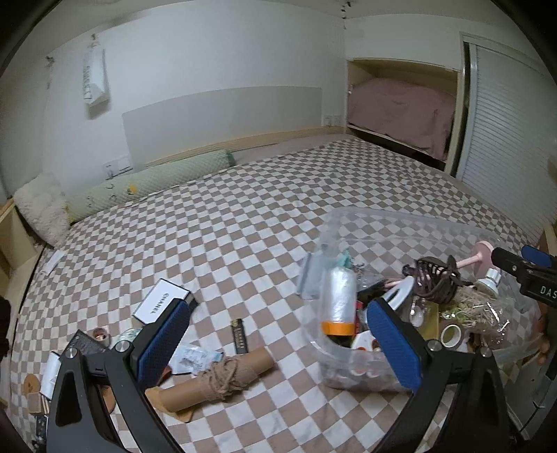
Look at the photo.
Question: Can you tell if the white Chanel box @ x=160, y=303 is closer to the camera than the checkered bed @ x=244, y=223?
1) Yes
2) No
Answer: 1)

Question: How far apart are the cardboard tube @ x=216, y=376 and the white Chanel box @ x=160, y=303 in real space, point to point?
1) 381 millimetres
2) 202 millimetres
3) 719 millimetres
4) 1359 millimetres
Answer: 2)

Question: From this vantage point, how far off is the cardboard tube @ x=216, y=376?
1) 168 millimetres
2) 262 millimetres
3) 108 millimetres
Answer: 2)

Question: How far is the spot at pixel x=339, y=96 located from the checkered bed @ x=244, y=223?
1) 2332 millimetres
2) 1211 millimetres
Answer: 2)

